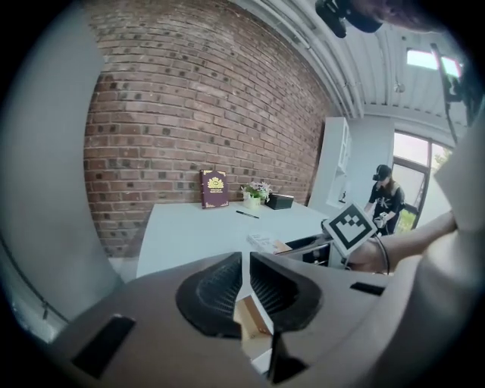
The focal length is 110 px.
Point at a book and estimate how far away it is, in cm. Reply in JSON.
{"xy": [214, 188], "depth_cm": 65.5}
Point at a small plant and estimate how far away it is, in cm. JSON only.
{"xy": [251, 190], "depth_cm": 75.7}
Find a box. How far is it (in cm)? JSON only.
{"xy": [278, 201], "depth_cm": 80.0}
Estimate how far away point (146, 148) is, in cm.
45.7
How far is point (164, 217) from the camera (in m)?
0.468
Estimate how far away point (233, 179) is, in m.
0.809
